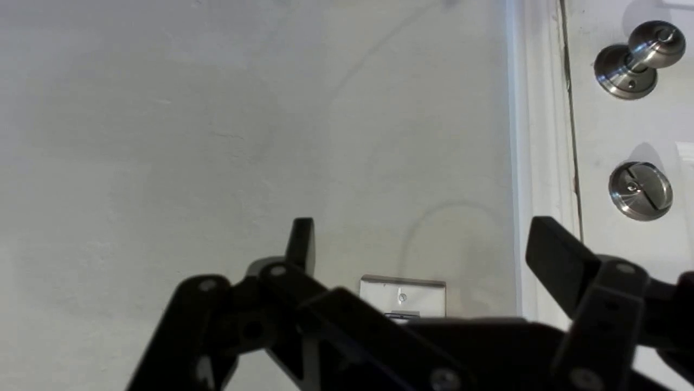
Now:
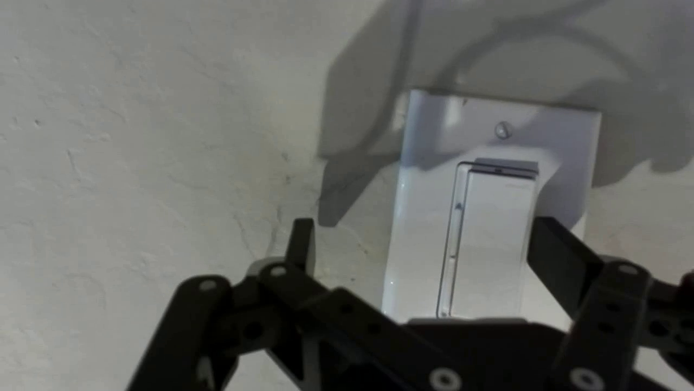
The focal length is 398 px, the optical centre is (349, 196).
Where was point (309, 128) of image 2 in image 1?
hidden
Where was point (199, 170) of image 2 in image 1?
hidden
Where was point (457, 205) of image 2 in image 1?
hidden
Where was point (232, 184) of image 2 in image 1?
hidden
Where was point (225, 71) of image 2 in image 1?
hidden
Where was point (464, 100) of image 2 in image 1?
[384, 284]
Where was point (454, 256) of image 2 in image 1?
hidden
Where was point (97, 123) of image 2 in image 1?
hidden
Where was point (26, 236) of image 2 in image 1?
hidden
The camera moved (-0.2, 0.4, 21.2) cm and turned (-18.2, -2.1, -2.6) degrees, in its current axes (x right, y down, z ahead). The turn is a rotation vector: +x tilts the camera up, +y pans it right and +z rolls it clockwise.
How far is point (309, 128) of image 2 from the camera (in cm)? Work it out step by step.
Match in image 1: hidden, so can't triangulate
Depth ≈ 17.4 cm
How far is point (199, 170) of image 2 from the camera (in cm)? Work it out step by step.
Match in image 1: hidden, so can't triangulate
Depth ≈ 17.6 cm
